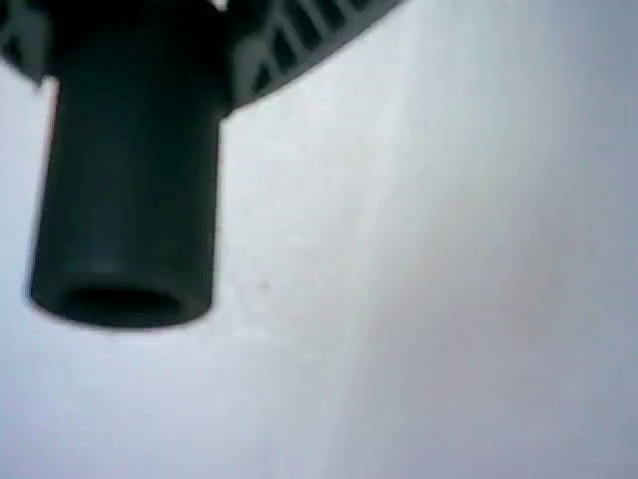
- Give me the range from the camera to the spot at (25, 219). Tell me briefly.
- Measured from the camera, the spot at (25, 219) is 28.5 cm away.
- Give me the range from the camera to the spot at (217, 323). Tell me briefly.
- Measured from the camera, the spot at (217, 323) is 28.6 cm away.
- Tell me how far it is between the spot at (217, 323) and the spot at (25, 219). Tell me briefly.
- A string stretched from the spot at (217, 323) to the spot at (25, 219) would measure 13.8 cm.
